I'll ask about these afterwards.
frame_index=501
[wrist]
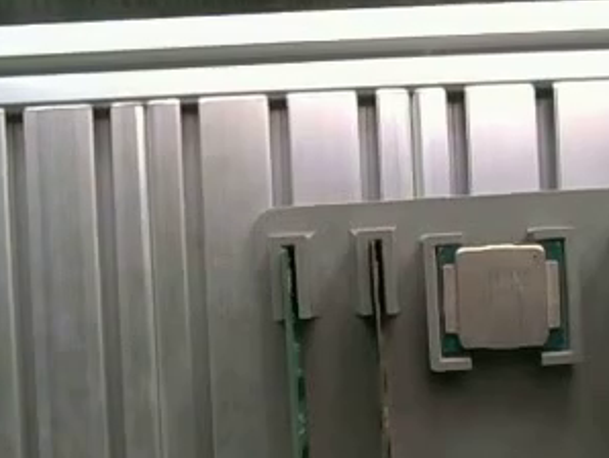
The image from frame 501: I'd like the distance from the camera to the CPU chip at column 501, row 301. 13.2 in
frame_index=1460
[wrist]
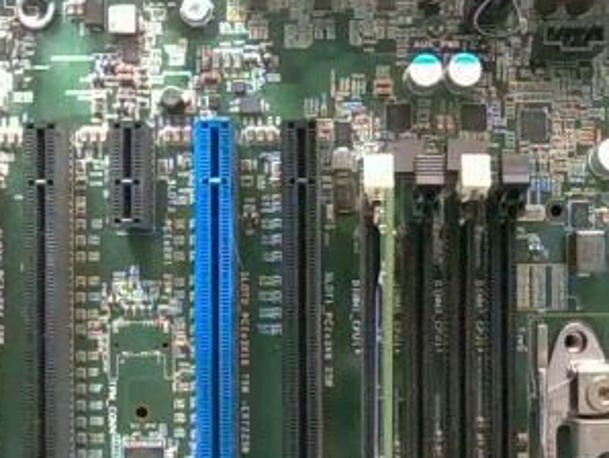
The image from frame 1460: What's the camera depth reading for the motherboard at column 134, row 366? 7.8 in
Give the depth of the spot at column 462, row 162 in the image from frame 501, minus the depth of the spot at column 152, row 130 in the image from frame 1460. 6.4 in
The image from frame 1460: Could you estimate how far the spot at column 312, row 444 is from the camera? 7.4 in
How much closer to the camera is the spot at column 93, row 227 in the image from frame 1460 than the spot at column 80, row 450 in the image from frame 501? 6.2 in
